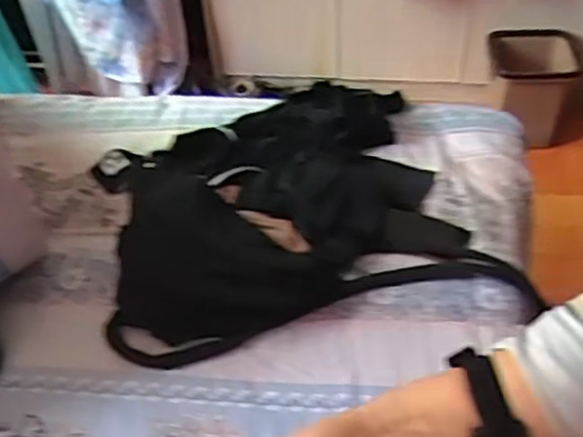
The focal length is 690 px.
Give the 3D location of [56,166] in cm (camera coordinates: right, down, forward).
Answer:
(-39.4, -8.3, 117.4)

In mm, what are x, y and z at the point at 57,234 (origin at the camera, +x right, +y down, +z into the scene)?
(-349, 27, 1034)

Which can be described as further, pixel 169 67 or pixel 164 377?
pixel 169 67

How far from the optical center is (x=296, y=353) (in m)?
0.87

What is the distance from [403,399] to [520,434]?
2.92 inches

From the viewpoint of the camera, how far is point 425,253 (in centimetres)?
97.2

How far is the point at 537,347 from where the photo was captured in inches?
16.46

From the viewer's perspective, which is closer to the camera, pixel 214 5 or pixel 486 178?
pixel 486 178

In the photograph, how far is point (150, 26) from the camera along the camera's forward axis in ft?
6.31

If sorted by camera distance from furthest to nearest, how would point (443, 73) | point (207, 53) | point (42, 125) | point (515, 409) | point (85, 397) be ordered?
point (207, 53) → point (443, 73) → point (42, 125) → point (85, 397) → point (515, 409)

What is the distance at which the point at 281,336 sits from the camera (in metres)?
0.89

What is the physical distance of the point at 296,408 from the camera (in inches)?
32.21

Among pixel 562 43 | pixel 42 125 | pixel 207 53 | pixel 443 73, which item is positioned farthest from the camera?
pixel 207 53

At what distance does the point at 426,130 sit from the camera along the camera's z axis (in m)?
1.15

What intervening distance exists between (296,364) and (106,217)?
399mm

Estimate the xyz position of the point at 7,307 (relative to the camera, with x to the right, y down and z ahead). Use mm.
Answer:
(-386, 124, 932)

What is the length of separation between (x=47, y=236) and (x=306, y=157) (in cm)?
40.0

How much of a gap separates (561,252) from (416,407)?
4.423 feet

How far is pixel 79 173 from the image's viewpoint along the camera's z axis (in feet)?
3.81

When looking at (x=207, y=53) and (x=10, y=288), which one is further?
(x=207, y=53)

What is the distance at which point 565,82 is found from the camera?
1.75 m

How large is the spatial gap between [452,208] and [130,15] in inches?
47.13

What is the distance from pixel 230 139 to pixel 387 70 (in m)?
1.04
